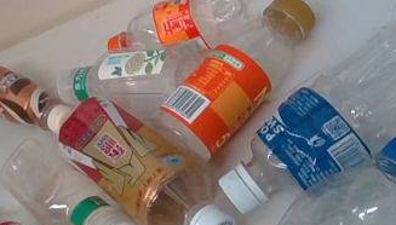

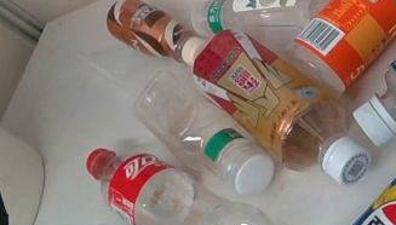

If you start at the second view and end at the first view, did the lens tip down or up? up
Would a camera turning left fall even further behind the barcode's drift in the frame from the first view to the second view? yes
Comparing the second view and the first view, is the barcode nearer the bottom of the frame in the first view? yes
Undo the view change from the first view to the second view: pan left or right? right
